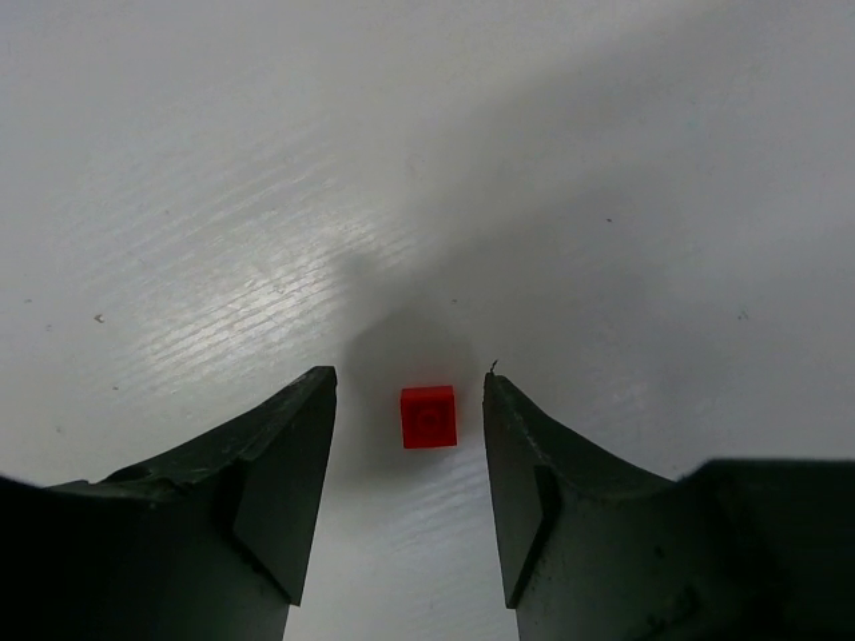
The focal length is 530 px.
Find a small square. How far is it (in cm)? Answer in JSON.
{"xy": [429, 421], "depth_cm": 15.7}
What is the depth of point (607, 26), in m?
0.14
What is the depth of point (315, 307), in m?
0.16
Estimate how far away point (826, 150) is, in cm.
14.9
